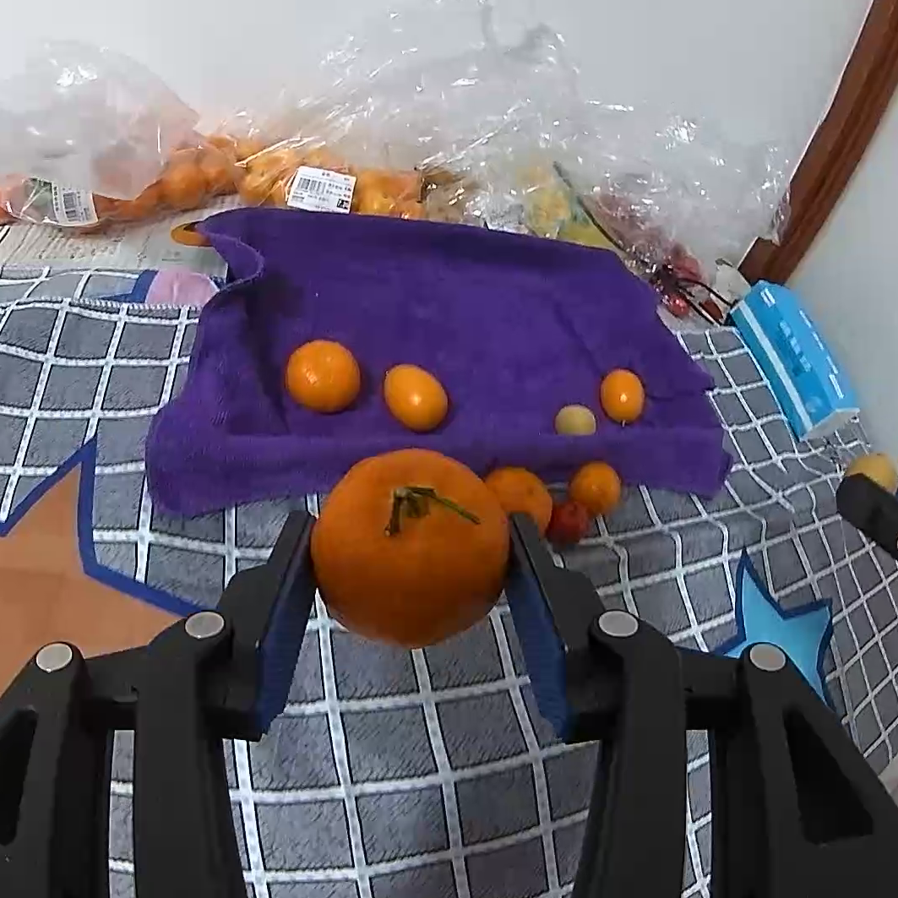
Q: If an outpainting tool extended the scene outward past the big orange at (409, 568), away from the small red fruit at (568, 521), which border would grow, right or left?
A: left
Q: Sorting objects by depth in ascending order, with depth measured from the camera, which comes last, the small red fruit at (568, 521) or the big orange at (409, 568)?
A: the small red fruit
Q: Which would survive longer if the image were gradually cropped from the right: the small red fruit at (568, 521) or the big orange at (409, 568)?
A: the big orange
